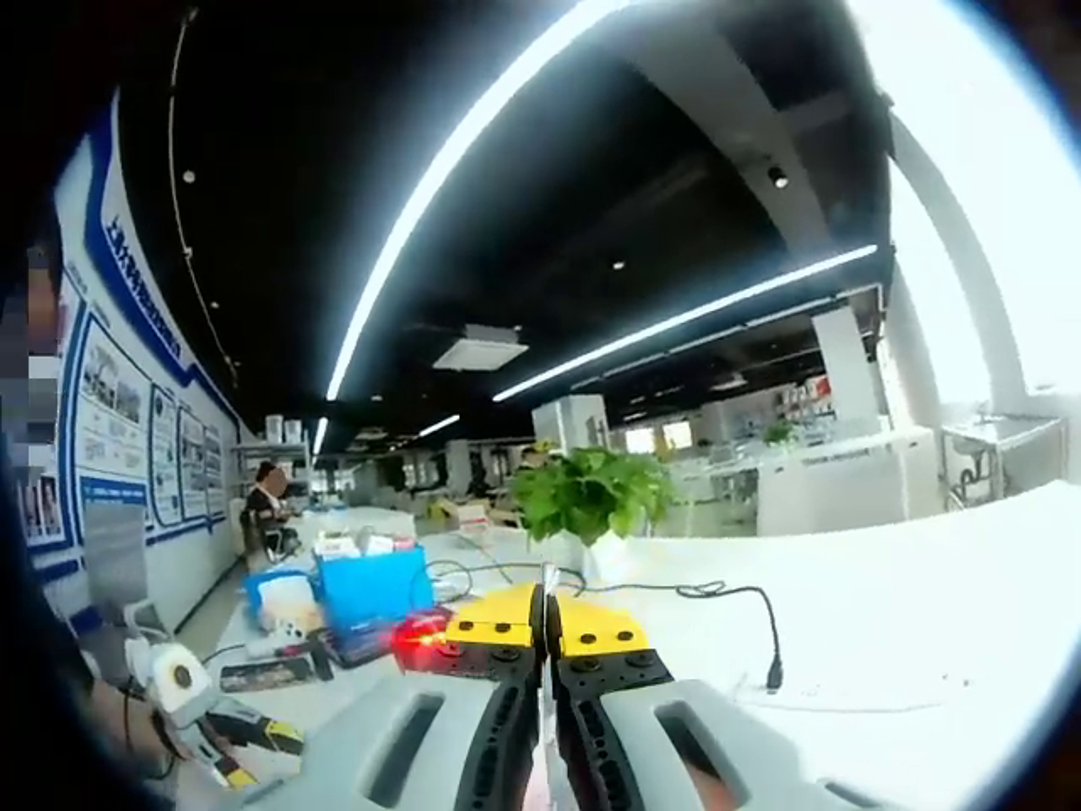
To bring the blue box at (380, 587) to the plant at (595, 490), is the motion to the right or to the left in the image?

Right.

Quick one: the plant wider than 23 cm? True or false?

False.

